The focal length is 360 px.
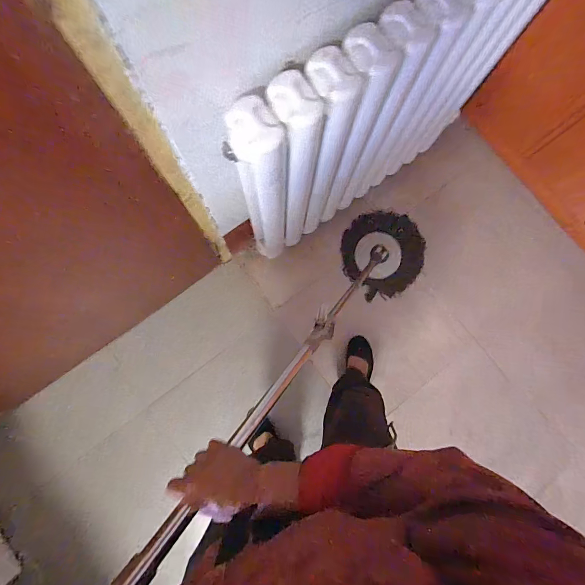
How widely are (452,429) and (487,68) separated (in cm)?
104.1

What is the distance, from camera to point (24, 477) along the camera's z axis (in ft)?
3.861

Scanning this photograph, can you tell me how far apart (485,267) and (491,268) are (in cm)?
1.8

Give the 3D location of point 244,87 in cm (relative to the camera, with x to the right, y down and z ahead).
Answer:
(-6.8, -29.6, 50.9)

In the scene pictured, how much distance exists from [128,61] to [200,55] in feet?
0.311

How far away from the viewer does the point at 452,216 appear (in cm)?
131.7

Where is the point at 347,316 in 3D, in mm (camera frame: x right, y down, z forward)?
(195, 81, 1234)

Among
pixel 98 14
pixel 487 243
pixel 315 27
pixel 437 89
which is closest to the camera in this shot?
pixel 98 14

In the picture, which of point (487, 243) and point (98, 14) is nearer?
point (98, 14)

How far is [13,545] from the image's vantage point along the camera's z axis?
3.671ft

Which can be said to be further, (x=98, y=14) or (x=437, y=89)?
(x=437, y=89)

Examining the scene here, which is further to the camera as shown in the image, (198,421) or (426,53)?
(198,421)

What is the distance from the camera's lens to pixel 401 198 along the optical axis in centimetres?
128.2

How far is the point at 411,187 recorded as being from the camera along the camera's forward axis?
126.8 centimetres

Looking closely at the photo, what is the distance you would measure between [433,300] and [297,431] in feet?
2.146

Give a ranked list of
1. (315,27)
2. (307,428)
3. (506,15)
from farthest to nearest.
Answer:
(307,428), (506,15), (315,27)

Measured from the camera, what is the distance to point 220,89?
494 mm

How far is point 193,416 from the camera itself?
1253mm

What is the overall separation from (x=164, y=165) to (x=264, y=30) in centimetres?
24.7

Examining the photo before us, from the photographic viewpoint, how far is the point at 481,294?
4.470 ft

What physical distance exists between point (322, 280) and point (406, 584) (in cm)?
99.3

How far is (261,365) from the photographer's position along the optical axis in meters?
1.285

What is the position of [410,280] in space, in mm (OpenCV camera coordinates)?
(425, -47, 1259)
